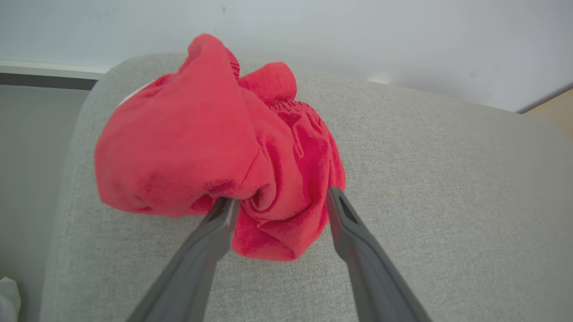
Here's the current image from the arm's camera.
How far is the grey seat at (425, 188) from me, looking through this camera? around 0.190 meters
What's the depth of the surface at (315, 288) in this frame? around 0.140 meters
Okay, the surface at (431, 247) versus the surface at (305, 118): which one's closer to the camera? the surface at (305, 118)
